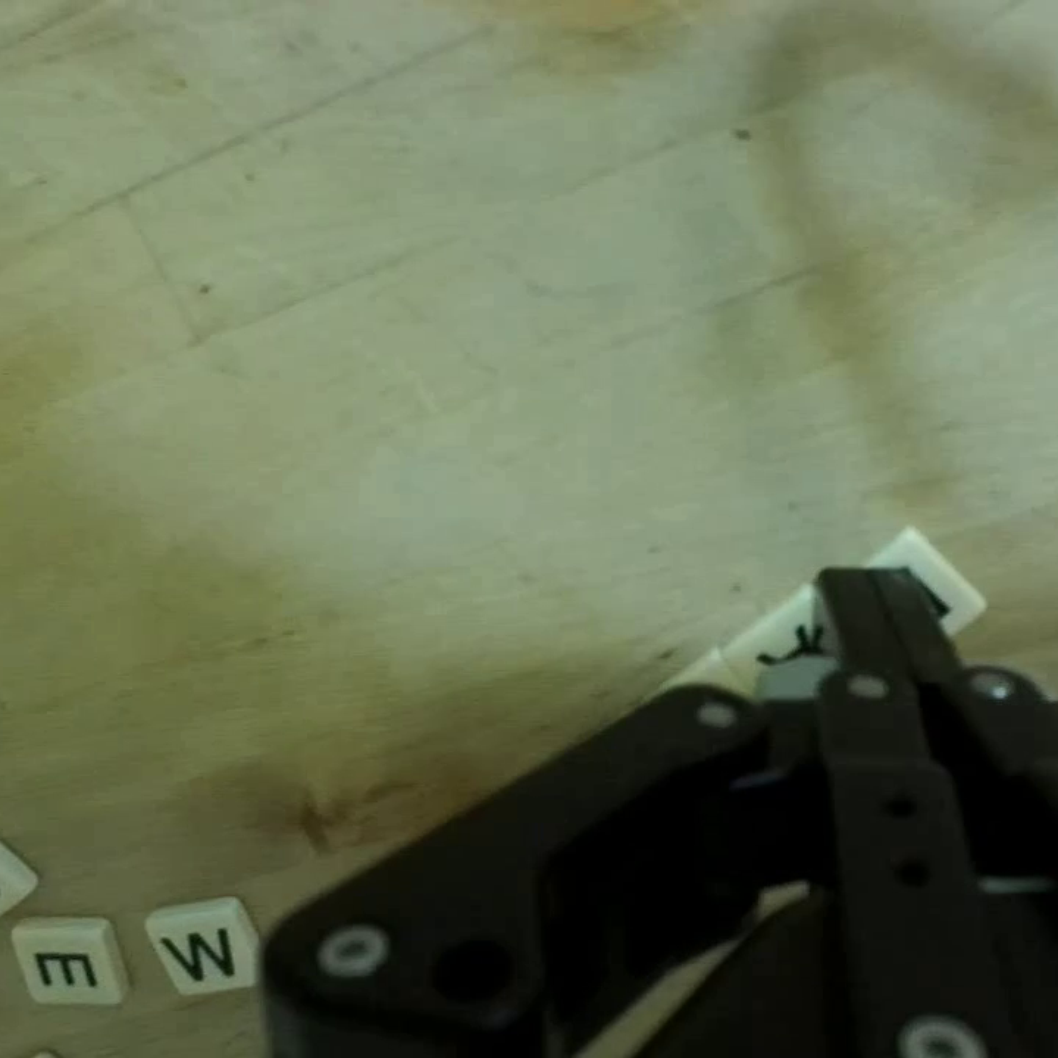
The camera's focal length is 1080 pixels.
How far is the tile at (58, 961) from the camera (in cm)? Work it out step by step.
Physical span ≈ 2.1 cm
Edges: (18, 961), (122, 961)
Span in the image = 122 − 18 = 104 px
Distance = focal length × physical span ÷ span in the image = 1080 × 2.1 ÷ 104 = 21.8 cm
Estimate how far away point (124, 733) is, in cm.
19.7
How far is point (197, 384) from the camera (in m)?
0.170
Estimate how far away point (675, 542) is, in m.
0.175
